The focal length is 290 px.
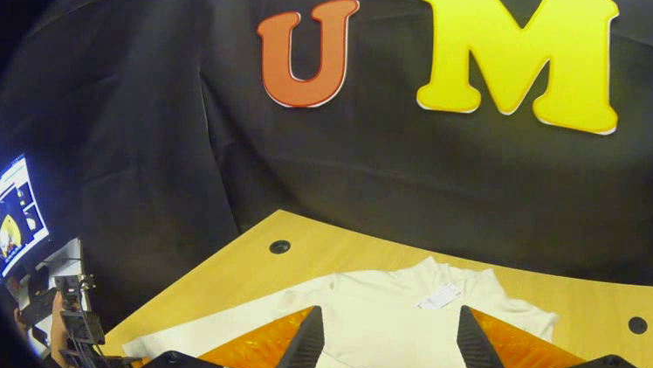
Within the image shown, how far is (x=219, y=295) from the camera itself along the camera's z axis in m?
0.544

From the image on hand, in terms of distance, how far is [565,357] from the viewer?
0.058m

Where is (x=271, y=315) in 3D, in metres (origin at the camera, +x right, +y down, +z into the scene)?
(-0.120, 0.284, 0.488)

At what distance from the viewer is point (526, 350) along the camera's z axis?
72mm

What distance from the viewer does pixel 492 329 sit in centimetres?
9.7

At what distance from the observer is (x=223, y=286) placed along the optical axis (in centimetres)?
56.9

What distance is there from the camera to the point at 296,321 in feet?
0.427

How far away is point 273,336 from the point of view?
0.112m

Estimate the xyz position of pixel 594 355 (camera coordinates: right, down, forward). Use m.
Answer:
(0.492, 0.386, 0.244)

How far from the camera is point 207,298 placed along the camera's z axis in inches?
21.04

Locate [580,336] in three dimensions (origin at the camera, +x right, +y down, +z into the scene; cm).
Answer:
(50.4, 36.5, 31.1)

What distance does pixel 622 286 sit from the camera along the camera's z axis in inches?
14.44
